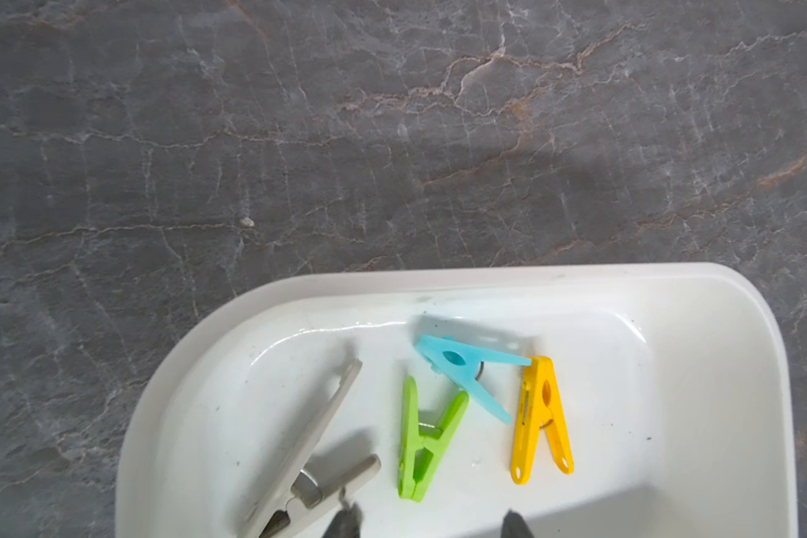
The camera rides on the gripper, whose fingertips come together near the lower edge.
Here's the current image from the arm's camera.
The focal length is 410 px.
Quick one: lateral offset from the jaws to the green clothespin @ (422, 448)? Reply in plain English. In the left-right direction, the green clothespin @ (422, 448) is displaced from the claw by 1 millimeter left.
Where does the blue clothespin @ (455, 357) sit laterally compared with the fingertips? Reply in plain English. Relative to the jaws, the side-to-side position of the blue clothespin @ (455, 357) is 13 millimeters right.
Advance the TCP 200 millimeters along its approach direction: would it remain short of the green clothespin @ (422, 448)? nope
In the direction the gripper is pointing, how far off is the blue clothespin @ (455, 357)? Reply in plain English. Projected onto the approach axis, the distance from the fingertips to the blue clothespin @ (455, 357) comes to 89 millimeters.
